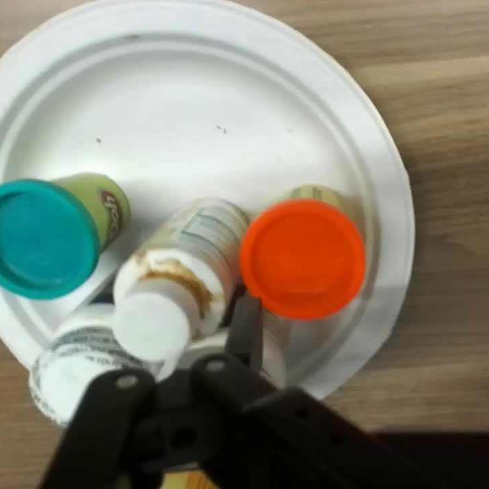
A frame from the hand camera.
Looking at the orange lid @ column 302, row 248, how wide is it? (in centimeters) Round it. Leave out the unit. 5
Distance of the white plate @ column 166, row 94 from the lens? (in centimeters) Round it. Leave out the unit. 23
